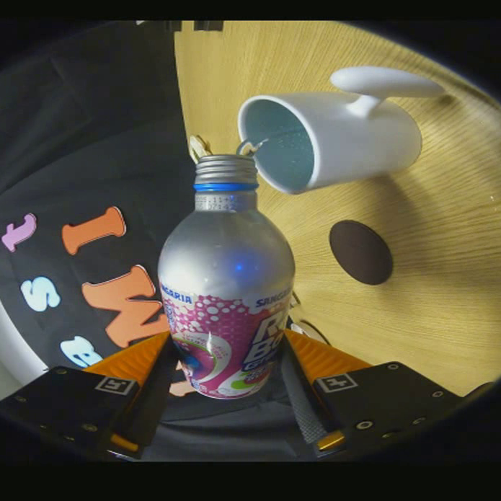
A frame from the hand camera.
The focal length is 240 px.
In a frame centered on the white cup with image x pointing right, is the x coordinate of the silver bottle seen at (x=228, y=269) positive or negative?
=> negative
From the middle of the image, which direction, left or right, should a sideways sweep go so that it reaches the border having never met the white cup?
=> left
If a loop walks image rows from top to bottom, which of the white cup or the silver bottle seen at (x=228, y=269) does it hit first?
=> the white cup
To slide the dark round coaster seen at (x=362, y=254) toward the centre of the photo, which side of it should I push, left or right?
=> right
